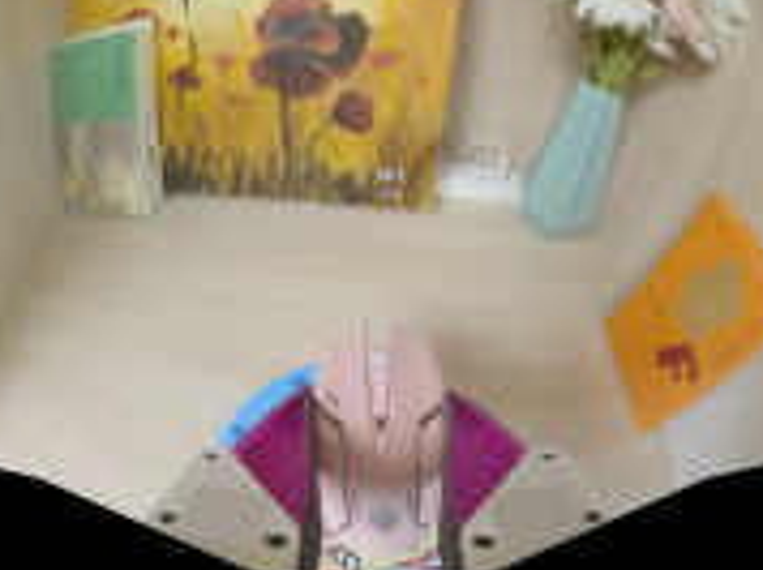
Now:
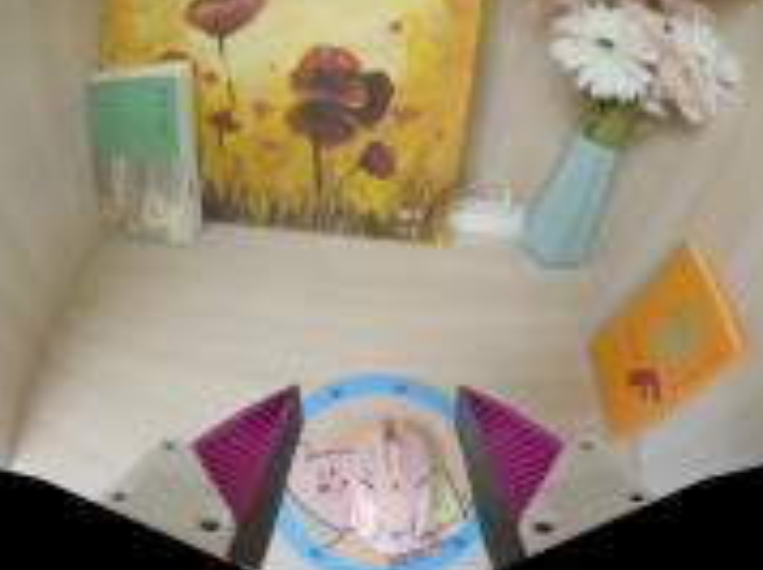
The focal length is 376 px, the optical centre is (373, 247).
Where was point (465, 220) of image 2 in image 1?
[455, 186]
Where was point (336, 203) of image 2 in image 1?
[307, 164]
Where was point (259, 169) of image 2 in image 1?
[222, 129]
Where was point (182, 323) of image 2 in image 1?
[132, 301]
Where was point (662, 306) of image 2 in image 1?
[691, 268]
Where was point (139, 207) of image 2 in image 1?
[96, 178]
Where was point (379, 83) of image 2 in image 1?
[353, 25]
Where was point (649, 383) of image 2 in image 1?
[683, 361]
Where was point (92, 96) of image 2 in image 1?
[55, 62]
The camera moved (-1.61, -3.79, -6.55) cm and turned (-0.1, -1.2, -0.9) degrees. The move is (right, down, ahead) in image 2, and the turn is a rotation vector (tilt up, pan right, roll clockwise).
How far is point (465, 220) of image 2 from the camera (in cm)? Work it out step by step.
In image 1: (455, 186)
Lens distortion: small
Corrected for the turn = (455, 186) rotated by (0.1, 1.2, 0.9) degrees = (464, 186)
Disparity in y = 186 - 220 = -34 px
Pixels from centre = 186 - 247 = -61 px
Depth = (focal length * move down - pixels from centre * move ahead) / disparity = (376 * (-3.79) - (-61) * (-6.55)) / (-34) = (-1425.04 - 399.55) / (-34) = -1824.59 / (-34) = 53.7 cm
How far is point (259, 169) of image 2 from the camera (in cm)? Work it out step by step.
In image 1: (222, 129)
Lens distortion: too large to triangulate
Estimated depth: about 45.4 cm
